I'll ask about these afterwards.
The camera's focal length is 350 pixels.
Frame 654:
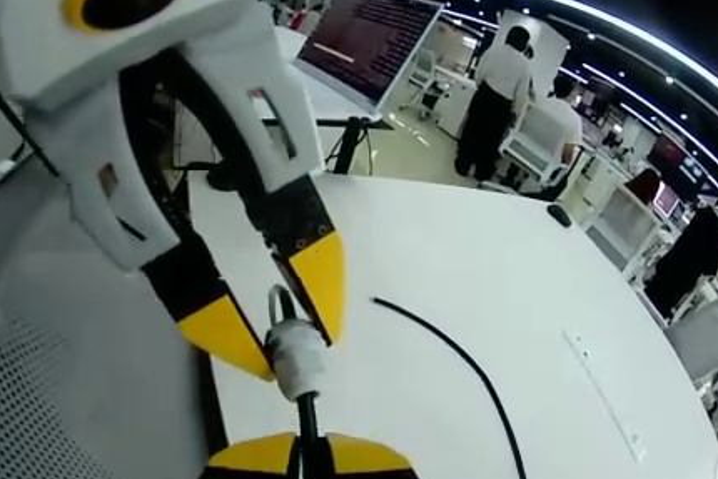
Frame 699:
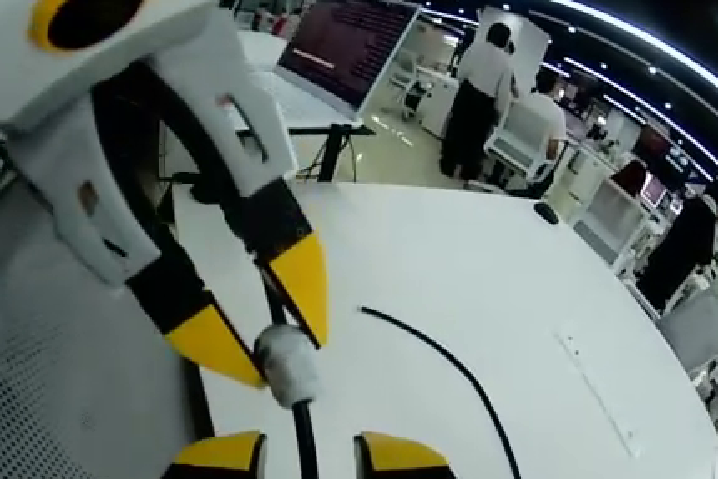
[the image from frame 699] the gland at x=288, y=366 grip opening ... 20 millimetres.
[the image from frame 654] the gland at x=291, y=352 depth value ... 122 millimetres.
